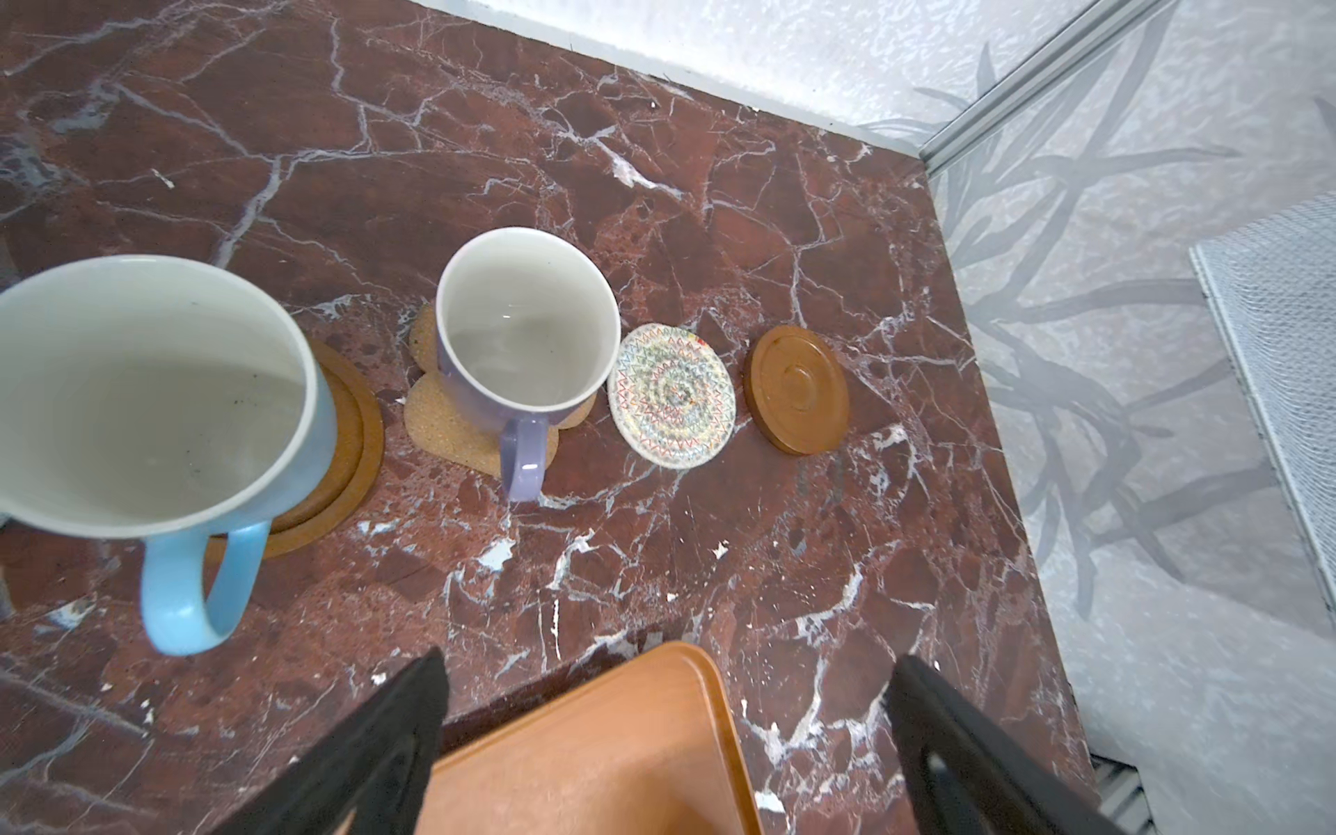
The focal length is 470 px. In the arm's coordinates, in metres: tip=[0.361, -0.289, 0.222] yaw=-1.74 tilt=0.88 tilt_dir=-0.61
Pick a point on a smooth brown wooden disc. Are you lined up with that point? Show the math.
Smooth brown wooden disc: pixel (796, 391)
Going straight down, the gripper lands at: (496, 615)
Error right in the picture ≈ 0.232 m
Error up in the picture ≈ 0.161 m
Picture right, in the arm's axes = (cos(yaw), sin(yaw)) = (cos(-1.74), sin(-1.74)) = (-0.168, -0.986)
Picture up, in the arm's axes = (-sin(yaw), cos(yaw)) = (0.986, -0.168)
Move = error right · picture right + error up · picture up = 0.232 · (-0.168, -0.986) + 0.161 · (0.986, -0.168) = (0.120, -0.256) m
Goal = tip + move = (0.361, -0.289) + (0.120, -0.256) = (0.481, -0.545) m
Distance to move = √(0.120² + (-0.256)²) = 0.283 m
Lined up (within 0.02 m)? 0.283 ≥ 0.02, so no
